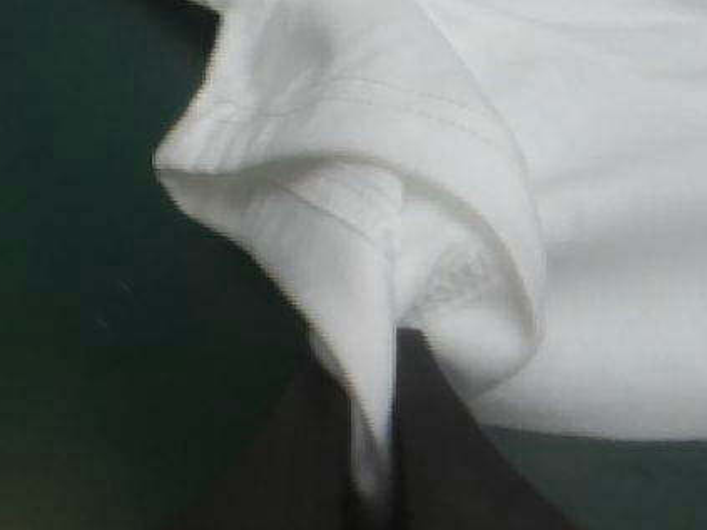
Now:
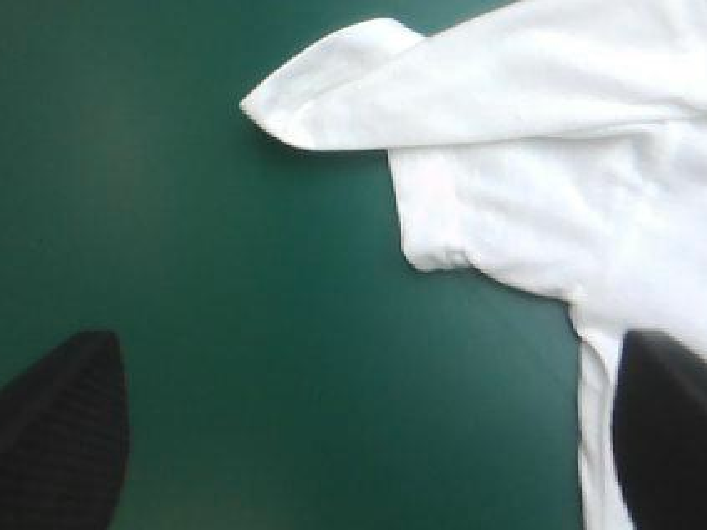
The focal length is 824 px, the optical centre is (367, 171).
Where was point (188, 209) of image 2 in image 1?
out of view
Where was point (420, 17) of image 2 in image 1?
out of view
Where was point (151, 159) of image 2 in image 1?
out of view
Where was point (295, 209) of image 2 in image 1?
out of view
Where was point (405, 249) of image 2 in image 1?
out of view
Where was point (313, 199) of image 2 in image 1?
out of view
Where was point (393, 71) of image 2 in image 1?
out of view
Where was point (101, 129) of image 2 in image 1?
out of view
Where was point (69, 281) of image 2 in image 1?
out of view
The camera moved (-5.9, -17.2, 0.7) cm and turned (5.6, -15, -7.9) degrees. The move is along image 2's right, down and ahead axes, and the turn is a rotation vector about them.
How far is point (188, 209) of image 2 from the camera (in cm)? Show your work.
Match in image 1: out of view, so can't triangulate
Depth ≈ 35.7 cm
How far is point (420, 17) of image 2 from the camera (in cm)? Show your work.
Match in image 1: out of view, so can't triangulate
Depth ≈ 36.4 cm
